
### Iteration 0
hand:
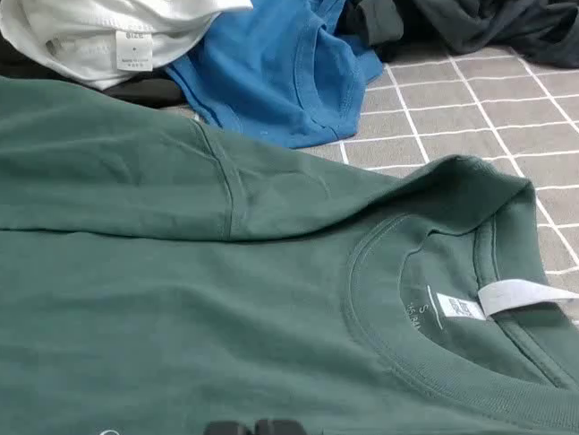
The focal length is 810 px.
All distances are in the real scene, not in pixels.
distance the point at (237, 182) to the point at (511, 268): 6.6 in.
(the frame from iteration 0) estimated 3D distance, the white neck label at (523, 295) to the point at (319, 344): 3.9 in.
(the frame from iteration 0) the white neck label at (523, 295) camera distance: 15.1 in.

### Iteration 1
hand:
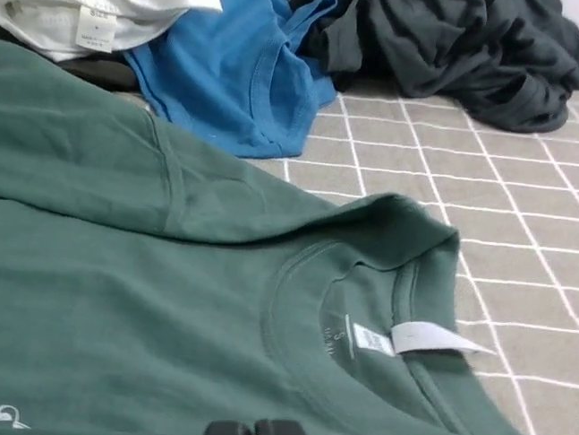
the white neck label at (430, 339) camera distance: 15.4 in.
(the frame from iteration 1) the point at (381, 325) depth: 15.7 in.
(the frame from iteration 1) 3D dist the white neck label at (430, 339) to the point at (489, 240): 4.5 in.
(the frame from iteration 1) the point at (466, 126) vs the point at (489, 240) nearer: The point at (489, 240).
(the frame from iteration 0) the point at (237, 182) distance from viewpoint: 19.1 in.
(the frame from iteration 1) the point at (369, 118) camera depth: 23.8 in.
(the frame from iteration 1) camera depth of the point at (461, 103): 25.6 in.
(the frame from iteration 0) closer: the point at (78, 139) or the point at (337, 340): The point at (337, 340).
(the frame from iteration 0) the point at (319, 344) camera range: 14.2 in.
